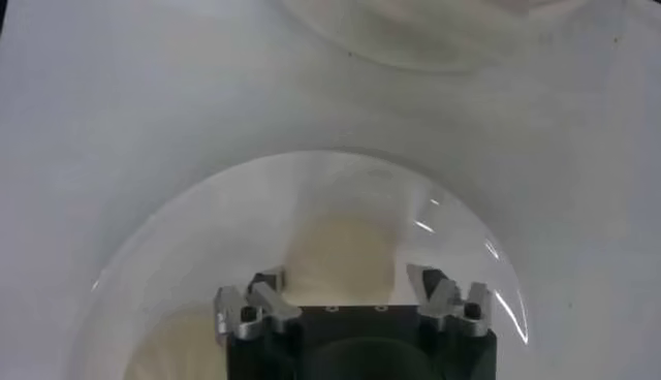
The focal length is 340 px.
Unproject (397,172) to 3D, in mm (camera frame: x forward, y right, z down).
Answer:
(231, 42, -14)

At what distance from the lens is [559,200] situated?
0.269 m

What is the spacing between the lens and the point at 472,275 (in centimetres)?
24.4

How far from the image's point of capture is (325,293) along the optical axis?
0.254m

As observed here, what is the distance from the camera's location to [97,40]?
0.732 feet

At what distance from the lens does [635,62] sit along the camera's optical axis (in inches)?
10.97

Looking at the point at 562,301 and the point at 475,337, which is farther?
the point at 562,301

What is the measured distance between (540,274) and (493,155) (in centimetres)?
10.1

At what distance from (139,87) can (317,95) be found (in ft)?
0.390

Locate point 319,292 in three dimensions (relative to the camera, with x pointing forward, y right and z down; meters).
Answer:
(0.254, -0.011, 0.073)

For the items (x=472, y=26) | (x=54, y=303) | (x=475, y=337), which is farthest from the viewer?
(x=472, y=26)

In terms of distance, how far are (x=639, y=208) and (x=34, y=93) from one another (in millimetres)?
454

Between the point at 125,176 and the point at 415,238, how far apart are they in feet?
0.661

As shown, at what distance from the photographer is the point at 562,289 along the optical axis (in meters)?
0.269

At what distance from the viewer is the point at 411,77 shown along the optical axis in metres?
0.252

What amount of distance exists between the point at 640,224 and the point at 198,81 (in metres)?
0.362

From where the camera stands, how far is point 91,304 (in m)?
0.205

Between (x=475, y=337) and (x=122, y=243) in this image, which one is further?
(x=122, y=243)

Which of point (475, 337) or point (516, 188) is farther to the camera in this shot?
point (516, 188)

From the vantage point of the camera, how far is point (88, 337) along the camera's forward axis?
0.677 ft

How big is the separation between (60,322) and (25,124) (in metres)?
0.129

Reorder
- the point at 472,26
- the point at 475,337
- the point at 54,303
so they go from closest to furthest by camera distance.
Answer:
the point at 475,337 < the point at 54,303 < the point at 472,26

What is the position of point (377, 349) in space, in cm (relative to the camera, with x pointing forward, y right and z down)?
(13.1, 1.7, 6.0)
